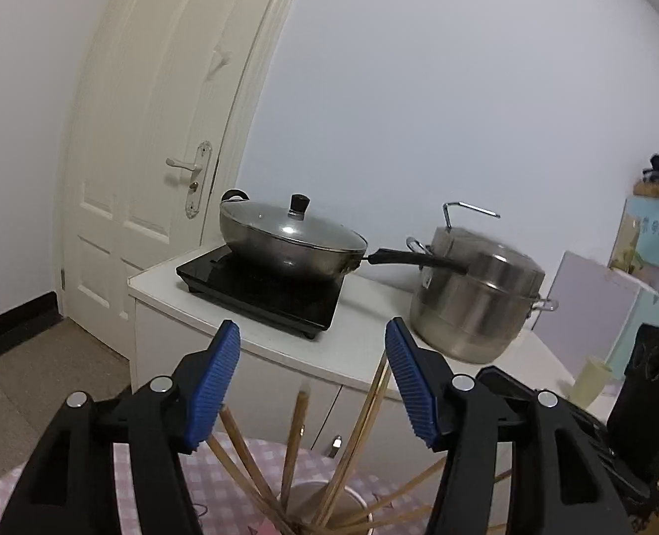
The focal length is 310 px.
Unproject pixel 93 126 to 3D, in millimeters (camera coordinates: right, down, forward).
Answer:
(-968, -568, 881)

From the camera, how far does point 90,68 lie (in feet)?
2.642

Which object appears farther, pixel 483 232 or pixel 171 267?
pixel 483 232

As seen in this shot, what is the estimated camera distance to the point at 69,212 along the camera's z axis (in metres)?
1.007

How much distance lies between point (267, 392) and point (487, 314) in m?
0.414

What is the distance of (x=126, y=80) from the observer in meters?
0.815

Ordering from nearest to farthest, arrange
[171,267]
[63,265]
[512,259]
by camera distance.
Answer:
[512,259] → [171,267] → [63,265]

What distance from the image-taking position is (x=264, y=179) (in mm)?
862

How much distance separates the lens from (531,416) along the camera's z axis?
0.218 feet

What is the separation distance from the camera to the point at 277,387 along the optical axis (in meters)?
0.455

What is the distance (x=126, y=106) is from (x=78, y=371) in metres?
1.134

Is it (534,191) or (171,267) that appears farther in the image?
(534,191)

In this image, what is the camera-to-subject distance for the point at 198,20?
72.9 cm

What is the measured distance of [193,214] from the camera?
91.5 centimetres

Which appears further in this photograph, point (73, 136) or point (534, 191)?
point (73, 136)

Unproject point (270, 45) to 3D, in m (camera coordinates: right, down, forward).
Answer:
(-0.169, -0.665, 0.735)

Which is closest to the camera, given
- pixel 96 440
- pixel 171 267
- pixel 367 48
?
pixel 96 440

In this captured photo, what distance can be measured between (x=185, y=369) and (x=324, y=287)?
543mm

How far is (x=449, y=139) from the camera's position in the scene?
0.762 metres

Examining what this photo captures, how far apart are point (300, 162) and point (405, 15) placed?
1.890 ft

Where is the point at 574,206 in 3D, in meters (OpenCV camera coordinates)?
(0.807, -0.180, 0.749)

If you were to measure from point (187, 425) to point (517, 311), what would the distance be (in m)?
0.605

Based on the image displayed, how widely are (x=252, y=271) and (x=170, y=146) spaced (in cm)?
62.7
